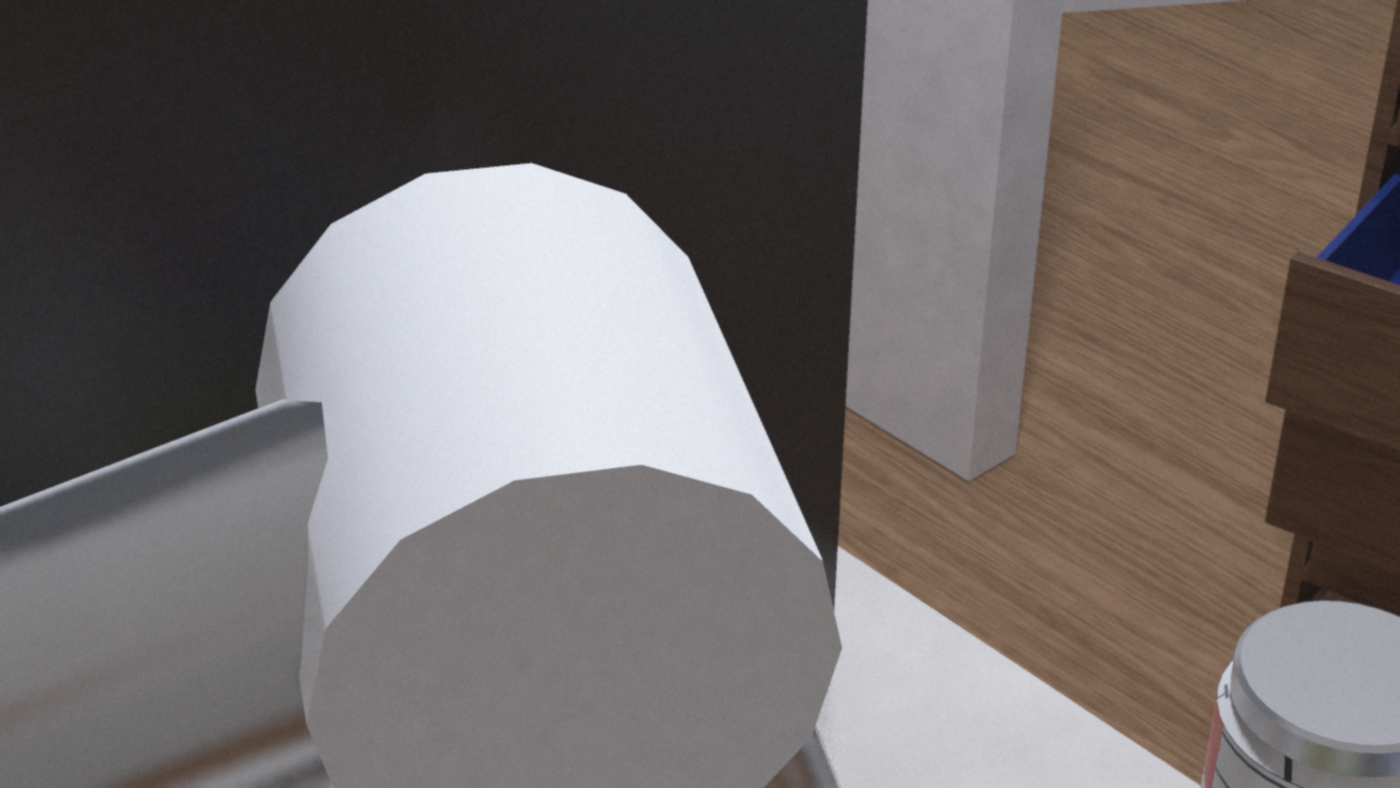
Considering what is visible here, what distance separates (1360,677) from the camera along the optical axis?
0.840 metres

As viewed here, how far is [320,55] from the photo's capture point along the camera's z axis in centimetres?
68.7

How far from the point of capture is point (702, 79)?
84.0 cm

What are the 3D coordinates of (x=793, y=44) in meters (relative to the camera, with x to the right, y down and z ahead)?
(0.034, -0.127, 0.876)

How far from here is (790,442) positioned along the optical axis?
0.986 m

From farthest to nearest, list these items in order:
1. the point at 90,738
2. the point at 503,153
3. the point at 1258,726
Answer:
the point at 1258,726
the point at 503,153
the point at 90,738

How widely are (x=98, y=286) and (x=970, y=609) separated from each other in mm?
1952

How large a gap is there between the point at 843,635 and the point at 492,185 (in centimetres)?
58.5

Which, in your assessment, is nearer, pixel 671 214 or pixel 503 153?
pixel 503 153

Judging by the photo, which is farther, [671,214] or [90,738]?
[671,214]

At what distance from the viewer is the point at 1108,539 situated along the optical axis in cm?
264.9

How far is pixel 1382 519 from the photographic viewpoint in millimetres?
2049

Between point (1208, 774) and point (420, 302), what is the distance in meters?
0.480

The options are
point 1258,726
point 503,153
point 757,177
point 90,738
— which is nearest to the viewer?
point 90,738

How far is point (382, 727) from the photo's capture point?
0.458 meters

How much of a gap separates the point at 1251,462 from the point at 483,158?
2.132 m

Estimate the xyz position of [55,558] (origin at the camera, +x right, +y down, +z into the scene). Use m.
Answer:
(-0.125, 0.032, 0.466)

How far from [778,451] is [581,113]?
0.760 ft

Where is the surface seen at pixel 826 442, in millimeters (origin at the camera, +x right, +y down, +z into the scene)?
(53, 20, 1009)

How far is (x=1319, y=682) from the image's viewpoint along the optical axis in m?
0.838

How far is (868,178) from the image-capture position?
104.57 inches

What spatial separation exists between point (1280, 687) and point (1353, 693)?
0.082 feet
